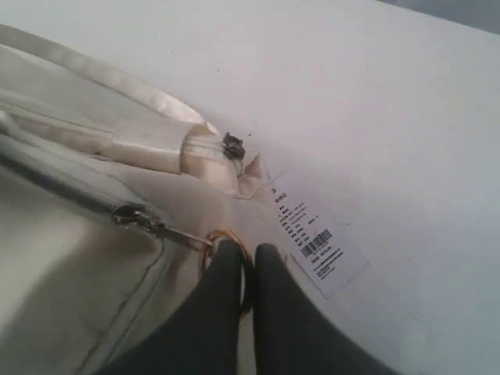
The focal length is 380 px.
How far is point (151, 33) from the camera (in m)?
0.39
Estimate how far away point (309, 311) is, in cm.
8.1
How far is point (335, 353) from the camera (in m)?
0.07
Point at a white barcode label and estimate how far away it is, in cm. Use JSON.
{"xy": [341, 263], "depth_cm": 33.7}
